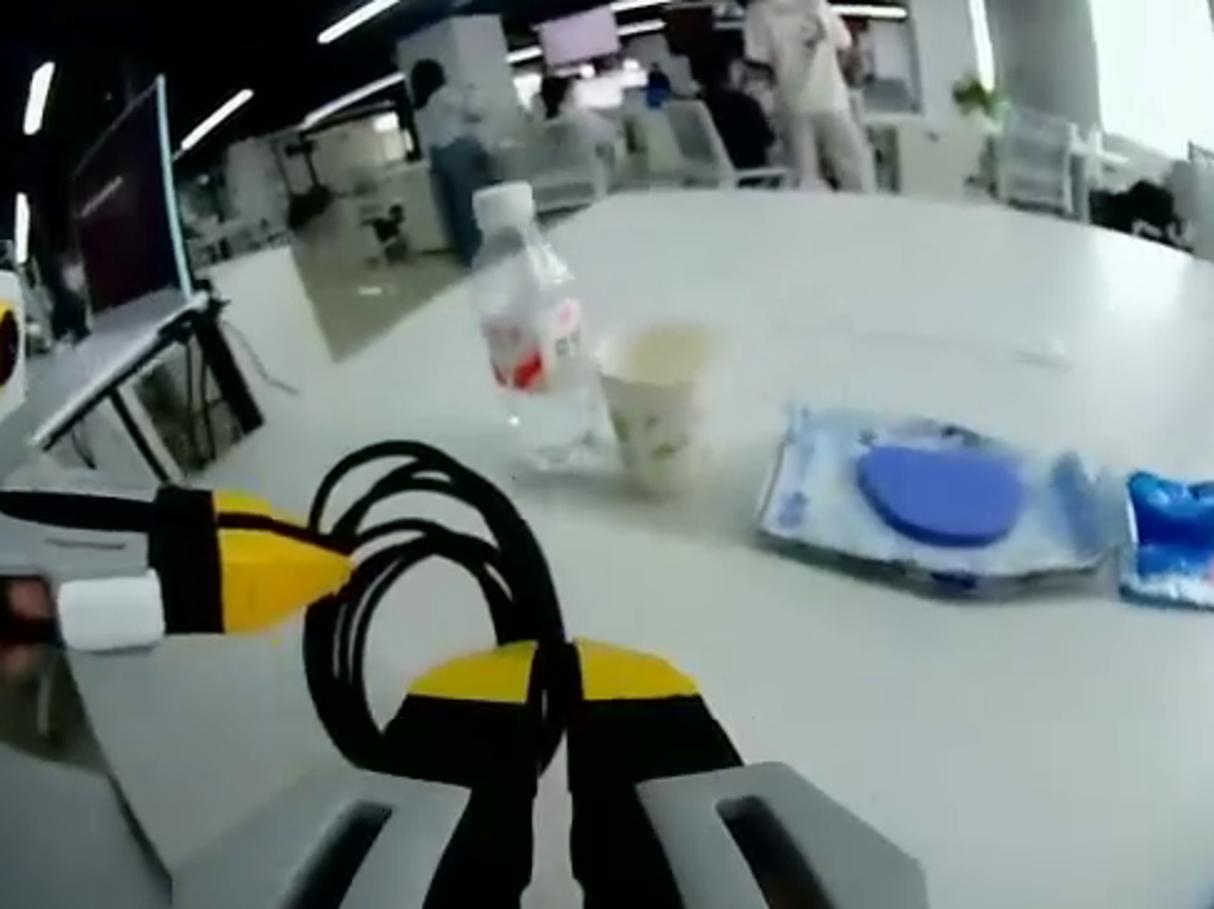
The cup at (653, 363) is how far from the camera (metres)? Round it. About 0.27 metres.
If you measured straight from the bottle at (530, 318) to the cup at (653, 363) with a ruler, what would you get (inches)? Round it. About 3 inches.
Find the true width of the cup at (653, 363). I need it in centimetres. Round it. About 5 centimetres.
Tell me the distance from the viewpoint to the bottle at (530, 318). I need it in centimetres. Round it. About 28 centimetres.
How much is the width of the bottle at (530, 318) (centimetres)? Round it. About 5 centimetres.
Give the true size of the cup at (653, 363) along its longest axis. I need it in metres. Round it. About 0.10 metres.
